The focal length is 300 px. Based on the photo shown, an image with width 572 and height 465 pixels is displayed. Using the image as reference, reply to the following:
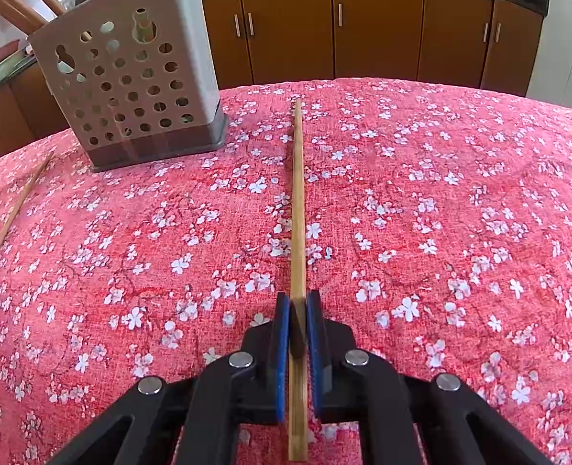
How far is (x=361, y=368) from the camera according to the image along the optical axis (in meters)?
0.07

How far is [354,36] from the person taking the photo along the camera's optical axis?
3.576 ft

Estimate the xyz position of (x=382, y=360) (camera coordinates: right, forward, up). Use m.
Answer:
(0.027, 0.076, -0.037)

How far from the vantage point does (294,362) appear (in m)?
0.11

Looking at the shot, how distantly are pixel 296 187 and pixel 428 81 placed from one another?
147.1 cm

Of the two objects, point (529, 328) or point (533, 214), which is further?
point (533, 214)

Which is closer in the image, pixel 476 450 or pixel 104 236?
pixel 476 450

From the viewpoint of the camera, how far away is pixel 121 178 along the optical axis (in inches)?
8.43

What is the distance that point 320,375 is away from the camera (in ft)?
0.24

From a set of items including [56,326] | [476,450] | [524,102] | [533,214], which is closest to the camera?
[476,450]

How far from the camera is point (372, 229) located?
158 millimetres

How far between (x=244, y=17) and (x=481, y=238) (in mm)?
1316

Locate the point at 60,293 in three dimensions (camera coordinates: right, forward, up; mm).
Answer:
(-145, 145, -39)

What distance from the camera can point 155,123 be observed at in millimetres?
201

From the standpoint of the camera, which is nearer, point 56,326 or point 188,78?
point 56,326

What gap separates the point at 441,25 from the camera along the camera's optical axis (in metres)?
0.98

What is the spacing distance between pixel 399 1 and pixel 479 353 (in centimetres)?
140.8

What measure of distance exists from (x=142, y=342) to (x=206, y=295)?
4.1cm

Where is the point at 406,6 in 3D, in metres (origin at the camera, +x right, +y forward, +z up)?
(0.522, 0.943, 1.002)

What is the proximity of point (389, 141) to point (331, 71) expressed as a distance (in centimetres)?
124.3

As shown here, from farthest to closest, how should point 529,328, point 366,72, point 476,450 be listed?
point 366,72, point 529,328, point 476,450

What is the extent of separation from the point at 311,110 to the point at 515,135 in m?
0.21

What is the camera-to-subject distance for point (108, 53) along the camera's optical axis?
0.15m
